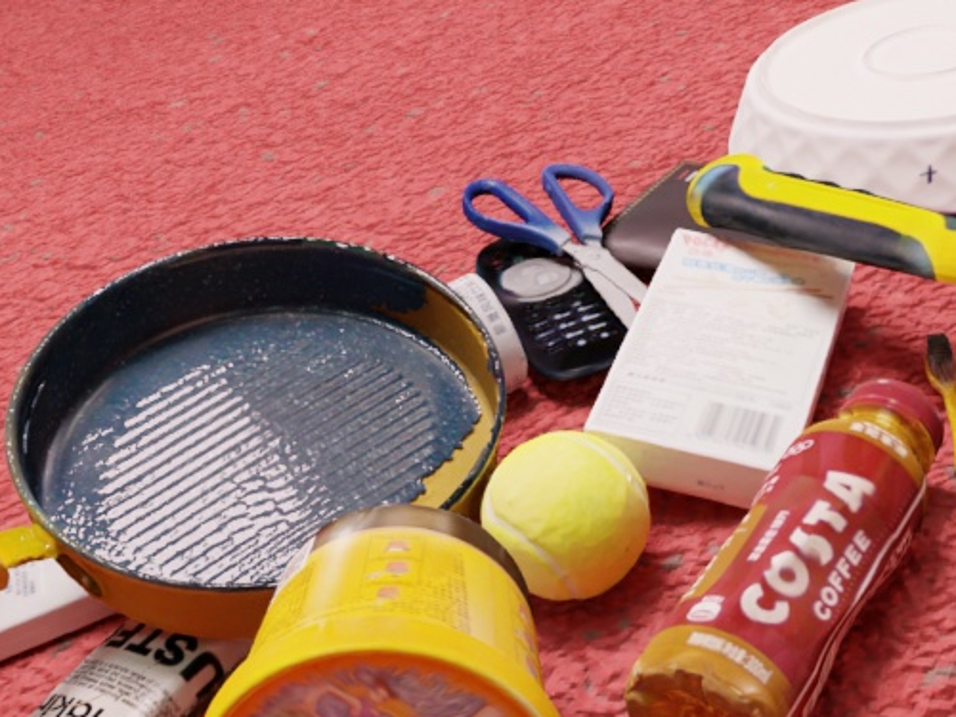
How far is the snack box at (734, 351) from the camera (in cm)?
74.9
